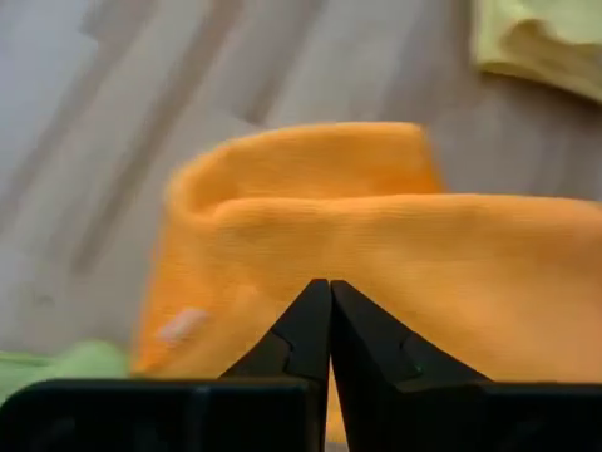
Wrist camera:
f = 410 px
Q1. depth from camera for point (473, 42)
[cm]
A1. 28.5 cm.

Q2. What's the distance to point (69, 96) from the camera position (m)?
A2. 0.212 m.

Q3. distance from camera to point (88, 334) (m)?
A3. 0.183 m.

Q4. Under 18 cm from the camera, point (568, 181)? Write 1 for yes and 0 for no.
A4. 0

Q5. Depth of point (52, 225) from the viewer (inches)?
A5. 7.6 in.

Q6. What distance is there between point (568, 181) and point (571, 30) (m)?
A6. 0.094 m.

